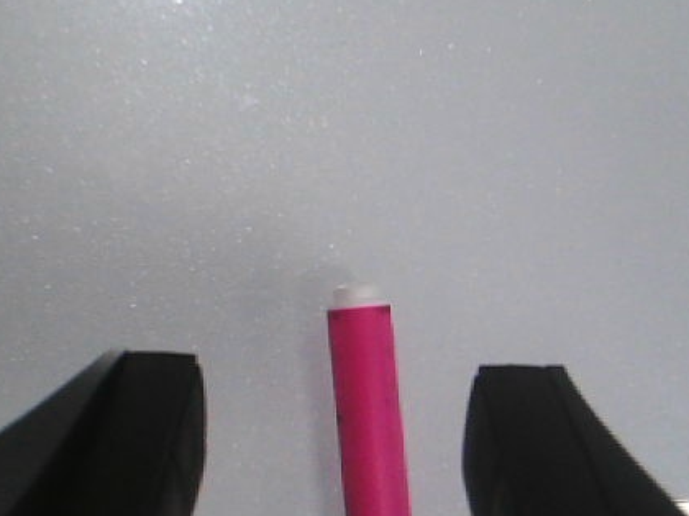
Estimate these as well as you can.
Query: how far the spot at column 511, row 184 from the spot at column 652, row 321
Report lengths in centimetres. A rough figure will do. Just the number.
Result: 5
Query: Could you check if the spot at column 207, row 480 is closer to the camera than 10 centimetres? Answer yes or no.
Result: No
Query: how far away is the spot at column 584, row 267 from the camera in this shot
Report lengths in centimetres. A rough figure will do. Just the number.
Result: 21
Query: What distance separates the spot at column 652, row 321 from the camera (centimetres)? A rough figure will do. Just the number.
Result: 21
Query: dist the spot at column 25, row 200 to the spot at column 207, row 480 (centimetres)? A rough figure will do. Just the number.
Result: 8
Query: From where this photo was taken, how far away is the spot at column 511, row 184 (centimetres)? A rough figure will do. Just the number.
Result: 21
